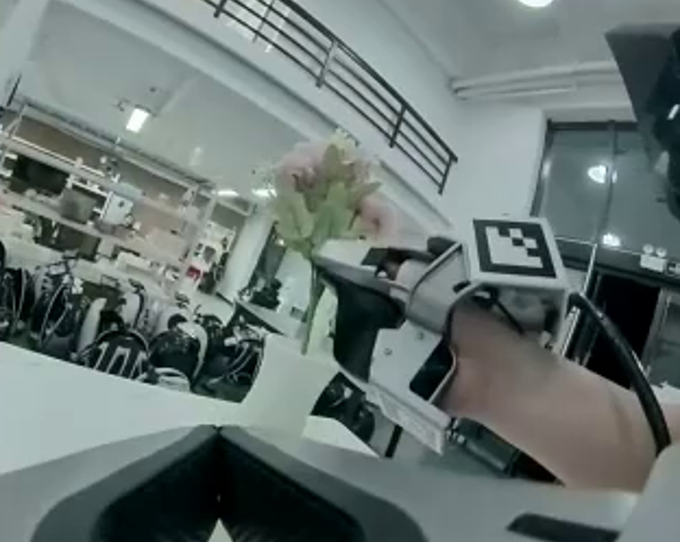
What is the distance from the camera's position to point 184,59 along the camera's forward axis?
2109 millimetres

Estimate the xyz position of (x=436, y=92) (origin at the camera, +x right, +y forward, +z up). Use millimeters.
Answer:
(1474, 4508, 2433)

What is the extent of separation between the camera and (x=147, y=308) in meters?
2.070

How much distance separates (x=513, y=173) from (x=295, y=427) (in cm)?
478.0

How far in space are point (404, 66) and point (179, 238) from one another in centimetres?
357.8

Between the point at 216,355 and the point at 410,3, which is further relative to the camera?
the point at 410,3

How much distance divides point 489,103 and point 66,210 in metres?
5.429

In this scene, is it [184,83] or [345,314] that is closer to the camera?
[345,314]

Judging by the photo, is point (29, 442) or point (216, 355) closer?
point (29, 442)

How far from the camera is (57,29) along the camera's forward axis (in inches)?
69.46

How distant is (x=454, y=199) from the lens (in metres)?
4.657

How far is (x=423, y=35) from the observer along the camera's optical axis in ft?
13.147

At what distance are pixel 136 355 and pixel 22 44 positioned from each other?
232.8 cm

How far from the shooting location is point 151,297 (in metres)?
2.210

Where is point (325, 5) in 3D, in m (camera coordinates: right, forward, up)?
(0.063, 3.172, 2.925)

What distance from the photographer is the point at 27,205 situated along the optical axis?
167.9 cm

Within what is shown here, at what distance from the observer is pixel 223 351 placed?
2.341 meters

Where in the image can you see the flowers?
(323, 192)
